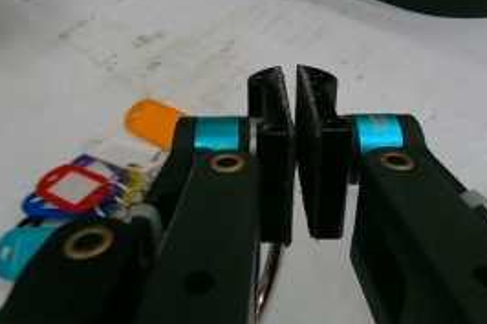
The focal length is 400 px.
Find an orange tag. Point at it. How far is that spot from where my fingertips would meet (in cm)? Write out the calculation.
Where the fingertips would meet: pixel (287, 145), depth ≈ 11.2 cm
Orange tag: pixel (152, 118), depth ≈ 21.5 cm
Forward = object depth − fingertip depth = 21.5 − 11.2 = 10.3 cm
Right of the fingertips ≈ -6.5 cm
Down from the fingertips ≈ -0.9 cm
Straight-line distance = √(forward² + right² + down²) = √(10.3² + (-6.5)² + (-0.9)²) = 12.2 cm
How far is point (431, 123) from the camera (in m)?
0.18
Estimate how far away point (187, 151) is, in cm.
8.8
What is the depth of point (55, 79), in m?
0.27
